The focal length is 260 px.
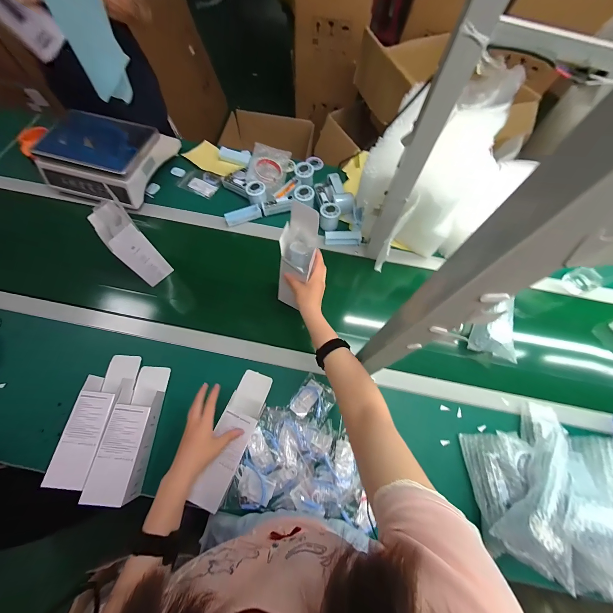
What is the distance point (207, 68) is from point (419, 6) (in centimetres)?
130.1

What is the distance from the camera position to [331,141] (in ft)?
5.219

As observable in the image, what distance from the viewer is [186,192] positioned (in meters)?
0.811

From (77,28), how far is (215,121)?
2.191 meters

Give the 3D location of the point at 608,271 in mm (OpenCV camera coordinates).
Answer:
(760, -88, 662)

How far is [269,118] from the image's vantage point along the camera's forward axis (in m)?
1.286

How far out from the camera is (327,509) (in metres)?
0.513

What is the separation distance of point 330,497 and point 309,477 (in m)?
0.057

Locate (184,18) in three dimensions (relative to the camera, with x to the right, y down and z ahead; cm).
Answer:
(-67.4, -158.6, 144.7)

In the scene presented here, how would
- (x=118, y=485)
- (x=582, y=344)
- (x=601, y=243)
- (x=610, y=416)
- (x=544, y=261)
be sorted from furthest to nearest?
(x=582, y=344) > (x=610, y=416) > (x=118, y=485) > (x=544, y=261) > (x=601, y=243)

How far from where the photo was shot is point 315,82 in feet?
5.077

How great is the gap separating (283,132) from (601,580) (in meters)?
1.662

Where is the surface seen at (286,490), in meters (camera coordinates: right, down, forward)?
(-0.038, 0.359, 0.511)

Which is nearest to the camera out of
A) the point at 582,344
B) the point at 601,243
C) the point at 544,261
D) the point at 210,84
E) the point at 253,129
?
the point at 601,243

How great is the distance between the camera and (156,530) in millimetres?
365

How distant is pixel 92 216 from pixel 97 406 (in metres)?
0.377

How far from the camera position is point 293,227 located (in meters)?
0.534

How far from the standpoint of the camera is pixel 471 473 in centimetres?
53.6

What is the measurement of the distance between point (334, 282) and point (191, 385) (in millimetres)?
553

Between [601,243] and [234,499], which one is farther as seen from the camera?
[234,499]

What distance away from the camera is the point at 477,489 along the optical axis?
1.697ft

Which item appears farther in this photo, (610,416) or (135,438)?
(610,416)

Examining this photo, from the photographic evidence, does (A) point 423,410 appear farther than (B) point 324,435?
Yes
